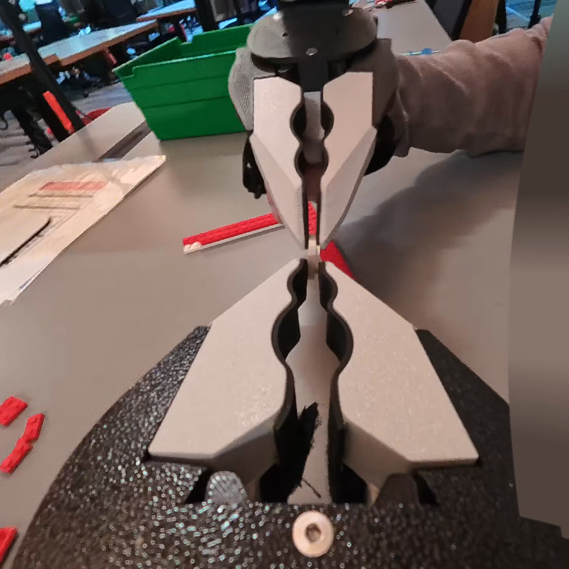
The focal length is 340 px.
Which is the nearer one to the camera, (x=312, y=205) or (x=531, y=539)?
(x=531, y=539)

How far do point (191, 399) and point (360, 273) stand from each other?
0.205 metres

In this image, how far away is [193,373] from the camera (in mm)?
82

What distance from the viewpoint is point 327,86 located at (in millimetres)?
178

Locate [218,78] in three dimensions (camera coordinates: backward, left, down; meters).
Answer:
(-0.478, 0.086, -0.275)

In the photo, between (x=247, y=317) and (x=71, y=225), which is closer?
(x=247, y=317)

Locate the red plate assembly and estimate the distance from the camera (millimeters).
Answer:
(238, 231), 324 millimeters

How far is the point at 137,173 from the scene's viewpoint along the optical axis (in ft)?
1.585

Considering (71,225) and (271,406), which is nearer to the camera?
(271,406)

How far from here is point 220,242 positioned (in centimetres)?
32.6

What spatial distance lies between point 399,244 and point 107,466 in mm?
255

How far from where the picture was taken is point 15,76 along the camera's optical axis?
1.710 meters

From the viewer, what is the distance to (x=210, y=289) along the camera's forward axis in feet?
0.925

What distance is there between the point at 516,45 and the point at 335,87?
0.223m

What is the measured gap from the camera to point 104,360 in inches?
9.81

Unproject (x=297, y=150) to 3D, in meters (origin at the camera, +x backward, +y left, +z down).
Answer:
(-0.160, -0.006, -0.062)

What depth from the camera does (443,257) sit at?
0.254 meters

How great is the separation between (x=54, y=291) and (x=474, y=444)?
35.8 centimetres
